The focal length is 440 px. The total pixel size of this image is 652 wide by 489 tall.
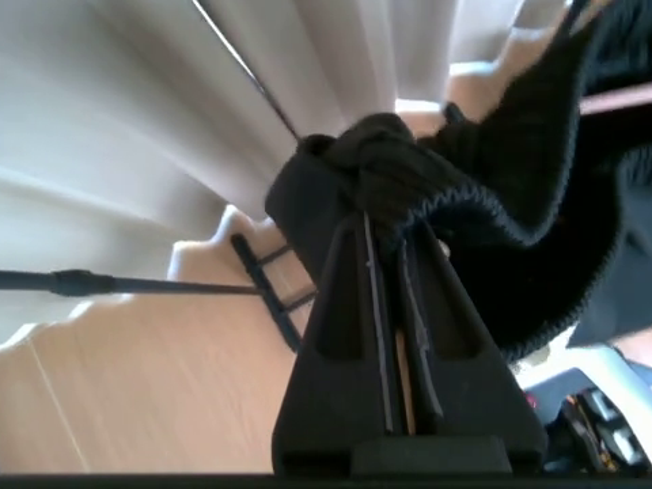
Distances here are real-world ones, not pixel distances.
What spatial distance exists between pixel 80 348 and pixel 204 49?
1.23m

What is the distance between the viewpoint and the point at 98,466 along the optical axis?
140.3cm

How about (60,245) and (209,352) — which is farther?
(209,352)

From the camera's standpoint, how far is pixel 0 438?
1.50 metres

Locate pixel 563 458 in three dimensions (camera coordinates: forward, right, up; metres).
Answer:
(0.952, 0.534, -0.483)

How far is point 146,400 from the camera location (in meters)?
1.42

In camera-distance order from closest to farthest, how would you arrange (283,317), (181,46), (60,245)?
(181,46) → (60,245) → (283,317)

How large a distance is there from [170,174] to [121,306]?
0.76 meters

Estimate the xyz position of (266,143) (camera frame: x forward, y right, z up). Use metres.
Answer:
(1.016, -0.134, 0.232)

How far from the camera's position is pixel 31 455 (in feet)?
4.80

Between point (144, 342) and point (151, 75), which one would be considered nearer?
point (151, 75)

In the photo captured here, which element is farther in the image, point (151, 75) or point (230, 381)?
point (230, 381)

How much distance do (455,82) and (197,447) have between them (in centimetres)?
137.6

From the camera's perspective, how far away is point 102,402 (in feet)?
4.76

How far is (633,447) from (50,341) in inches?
67.50

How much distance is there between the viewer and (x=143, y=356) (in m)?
1.45

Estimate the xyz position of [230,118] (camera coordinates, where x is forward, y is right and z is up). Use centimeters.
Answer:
(85.8, -18.3, 24.2)

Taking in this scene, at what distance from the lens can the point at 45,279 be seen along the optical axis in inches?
19.79

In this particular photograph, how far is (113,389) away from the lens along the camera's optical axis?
4.767 feet

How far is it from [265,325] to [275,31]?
2.957 ft

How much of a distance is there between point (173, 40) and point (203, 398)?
109.2 centimetres

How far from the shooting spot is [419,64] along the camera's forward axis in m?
1.10

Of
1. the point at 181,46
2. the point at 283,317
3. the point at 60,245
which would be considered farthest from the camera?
the point at 283,317
